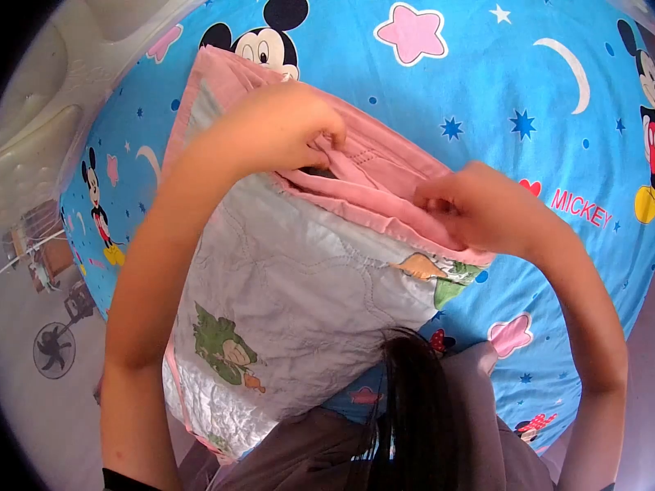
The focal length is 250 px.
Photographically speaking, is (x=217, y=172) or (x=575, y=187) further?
(x=575, y=187)

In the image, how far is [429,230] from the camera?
7.85 inches

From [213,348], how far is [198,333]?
0.046m

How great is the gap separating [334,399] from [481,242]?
0.500m

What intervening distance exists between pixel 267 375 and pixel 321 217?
0.378m

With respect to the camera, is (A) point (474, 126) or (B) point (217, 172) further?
(A) point (474, 126)

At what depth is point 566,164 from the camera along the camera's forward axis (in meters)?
0.171

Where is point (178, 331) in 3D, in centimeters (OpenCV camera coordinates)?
(-35.7, 19.5, 49.4)

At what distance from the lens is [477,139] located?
0.672 ft

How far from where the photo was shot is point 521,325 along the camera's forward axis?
10.96 inches

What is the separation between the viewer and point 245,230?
30.0cm

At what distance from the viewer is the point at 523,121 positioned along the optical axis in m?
0.172

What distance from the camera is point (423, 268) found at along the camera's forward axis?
221mm

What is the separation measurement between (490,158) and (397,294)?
183mm

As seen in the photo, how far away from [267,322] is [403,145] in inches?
12.04

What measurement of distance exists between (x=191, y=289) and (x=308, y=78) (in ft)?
1.232

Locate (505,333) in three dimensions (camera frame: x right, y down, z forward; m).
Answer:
(0.269, 0.135, 0.297)

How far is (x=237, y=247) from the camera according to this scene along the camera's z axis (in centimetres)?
31.4

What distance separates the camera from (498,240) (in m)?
0.150

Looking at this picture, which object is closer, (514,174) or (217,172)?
(217,172)

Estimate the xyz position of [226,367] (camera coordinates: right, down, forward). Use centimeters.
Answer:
(-23.6, 27.1, 49.2)
